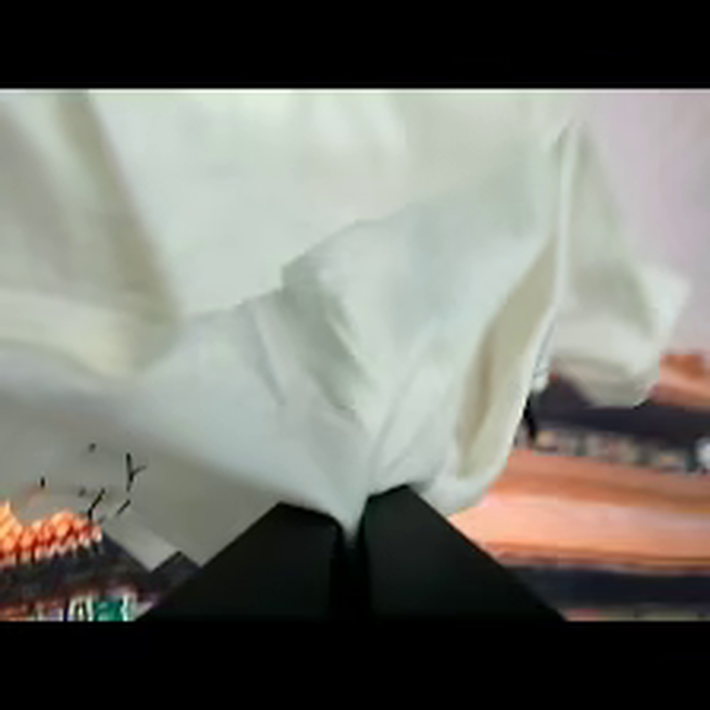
Pixel (524, 473) sits 329 millimeters from the camera.
Looking through the camera, pixel (641, 442) is about 345 millimeters away.
A string stretched from pixel (610, 486) to pixel (549, 502) would measure 30 millimeters.
Relative to the camera, pixel (549, 502) sits at a depth of 329 millimeters.
Pixel (594, 432) has a depth from the camera of 341 millimeters.
By my estimate, pixel (698, 179) is 387 millimeters from the camera.
In camera coordinates, pixel (565, 419) has a depth of 340 millimeters.
